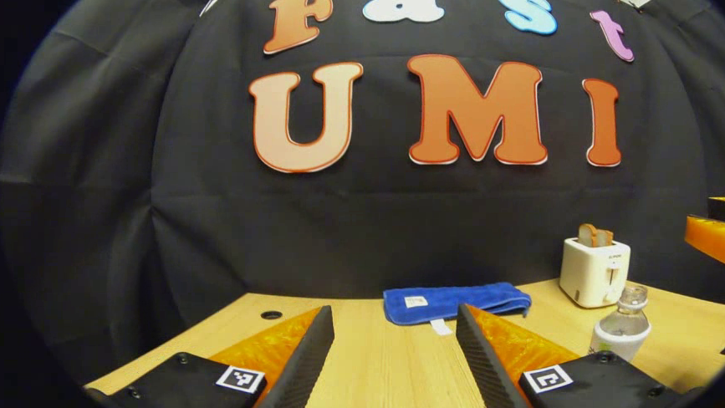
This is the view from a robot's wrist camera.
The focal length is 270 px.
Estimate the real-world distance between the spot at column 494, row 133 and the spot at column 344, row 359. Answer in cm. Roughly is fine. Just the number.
64
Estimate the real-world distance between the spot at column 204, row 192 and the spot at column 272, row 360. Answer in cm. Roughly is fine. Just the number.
69
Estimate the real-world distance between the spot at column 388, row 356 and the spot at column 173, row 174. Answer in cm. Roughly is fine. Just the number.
73
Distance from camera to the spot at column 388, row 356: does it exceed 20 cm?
Yes
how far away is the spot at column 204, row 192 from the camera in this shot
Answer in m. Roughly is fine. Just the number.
0.64
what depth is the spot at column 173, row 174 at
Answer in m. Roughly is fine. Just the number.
0.61
